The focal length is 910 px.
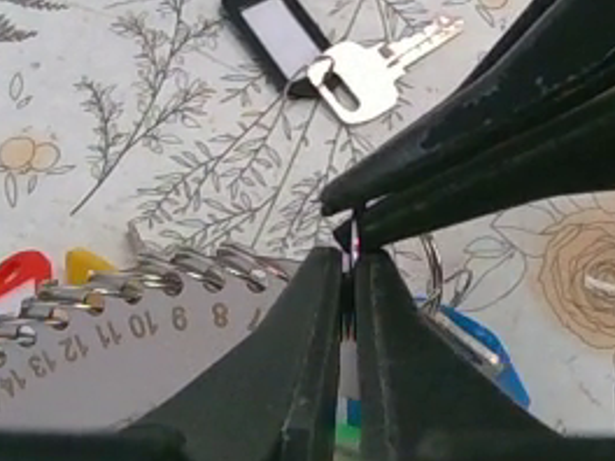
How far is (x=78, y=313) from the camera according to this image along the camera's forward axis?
0.558 feet

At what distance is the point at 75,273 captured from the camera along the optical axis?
0.23 m

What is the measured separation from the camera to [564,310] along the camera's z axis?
234 mm

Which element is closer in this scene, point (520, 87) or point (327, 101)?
point (520, 87)

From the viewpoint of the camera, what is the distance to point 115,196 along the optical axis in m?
0.24

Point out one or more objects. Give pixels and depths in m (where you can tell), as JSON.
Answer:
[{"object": "keyring", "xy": [434, 268]}, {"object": "black tag", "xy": [280, 29], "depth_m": 0.268}]

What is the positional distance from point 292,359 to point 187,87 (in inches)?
6.87

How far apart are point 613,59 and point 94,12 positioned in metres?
0.20

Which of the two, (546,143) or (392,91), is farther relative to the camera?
(392,91)

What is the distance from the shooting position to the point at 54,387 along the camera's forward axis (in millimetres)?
174

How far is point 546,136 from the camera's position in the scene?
11.5 centimetres

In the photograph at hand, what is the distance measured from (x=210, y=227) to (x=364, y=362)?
0.15 meters

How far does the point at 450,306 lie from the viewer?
23.3cm

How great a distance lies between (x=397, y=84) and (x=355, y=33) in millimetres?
22

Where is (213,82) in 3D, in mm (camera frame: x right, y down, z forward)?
(-27, -43, 261)

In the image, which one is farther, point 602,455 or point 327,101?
point 327,101

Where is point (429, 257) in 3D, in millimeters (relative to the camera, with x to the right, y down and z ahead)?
(32, 7, 239)

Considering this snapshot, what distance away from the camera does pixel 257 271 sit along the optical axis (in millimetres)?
161
